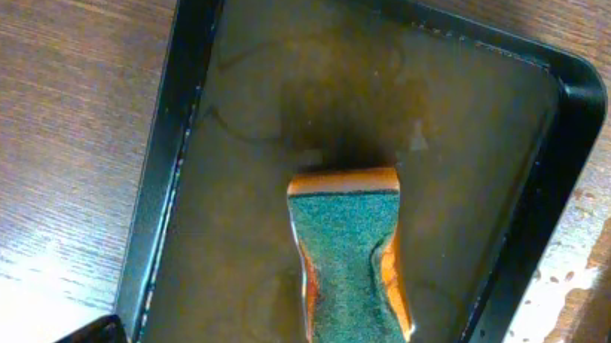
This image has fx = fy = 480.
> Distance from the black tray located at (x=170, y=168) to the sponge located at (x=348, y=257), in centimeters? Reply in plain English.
It's about 10.2 centimeters.
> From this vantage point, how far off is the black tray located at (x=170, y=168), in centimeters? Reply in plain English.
It's 25.9 centimeters away.
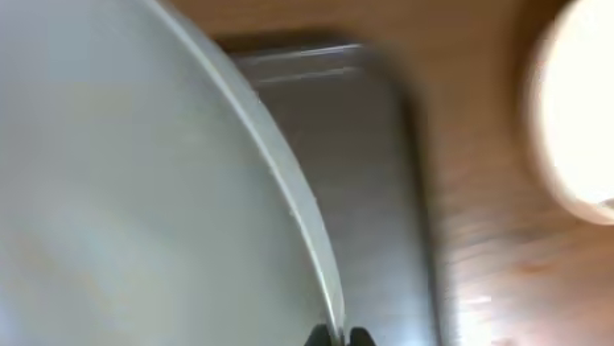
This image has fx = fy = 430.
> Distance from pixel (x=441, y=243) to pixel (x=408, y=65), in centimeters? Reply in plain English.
It's about 12.7 centimeters.
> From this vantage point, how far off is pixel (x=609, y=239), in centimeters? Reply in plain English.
It's 33.8 centimeters away.
